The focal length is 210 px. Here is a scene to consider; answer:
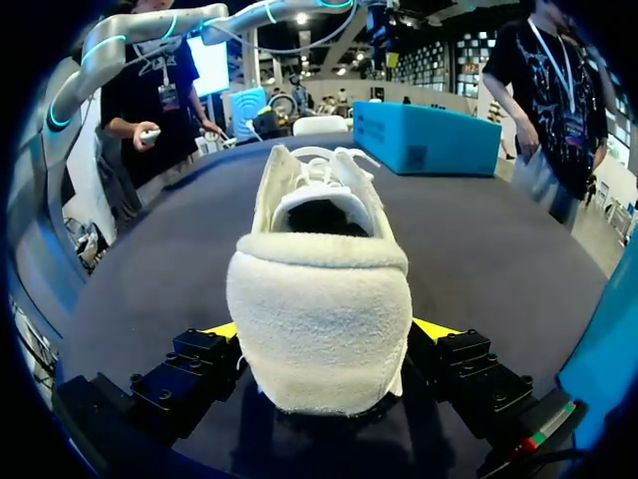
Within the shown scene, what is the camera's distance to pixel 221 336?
0.261 feet

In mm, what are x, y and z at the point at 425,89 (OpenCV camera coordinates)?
(2809, -4753, 4636)

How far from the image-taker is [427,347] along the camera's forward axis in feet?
0.271

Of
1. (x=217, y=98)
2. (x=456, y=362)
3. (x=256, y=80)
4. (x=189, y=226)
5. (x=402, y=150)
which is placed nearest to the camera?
(x=456, y=362)

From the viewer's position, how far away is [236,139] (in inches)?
107.69

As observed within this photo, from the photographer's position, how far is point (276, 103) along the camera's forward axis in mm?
2545

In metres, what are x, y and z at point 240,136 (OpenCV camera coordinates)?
(-1.390, -1.641, 2.637)

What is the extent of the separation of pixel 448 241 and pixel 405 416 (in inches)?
7.62

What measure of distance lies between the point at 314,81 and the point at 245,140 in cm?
355.4

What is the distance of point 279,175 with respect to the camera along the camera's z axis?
123 mm

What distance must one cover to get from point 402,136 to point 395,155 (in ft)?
0.150

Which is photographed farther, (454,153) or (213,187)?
(213,187)

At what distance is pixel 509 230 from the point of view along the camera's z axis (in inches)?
9.28

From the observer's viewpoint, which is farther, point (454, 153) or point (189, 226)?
point (454, 153)

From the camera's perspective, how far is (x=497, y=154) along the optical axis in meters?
0.371

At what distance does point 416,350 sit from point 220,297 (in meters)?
0.171

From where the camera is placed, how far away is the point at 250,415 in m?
0.096

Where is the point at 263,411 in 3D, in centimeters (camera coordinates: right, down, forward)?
(-4.5, 10.9, 10.0)

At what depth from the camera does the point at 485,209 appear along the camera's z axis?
28.1 centimetres

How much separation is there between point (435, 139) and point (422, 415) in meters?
0.425

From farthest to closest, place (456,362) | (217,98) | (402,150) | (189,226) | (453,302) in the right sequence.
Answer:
(217,98)
(402,150)
(189,226)
(453,302)
(456,362)

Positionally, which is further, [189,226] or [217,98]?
[217,98]

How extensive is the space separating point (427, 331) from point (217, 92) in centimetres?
208.2
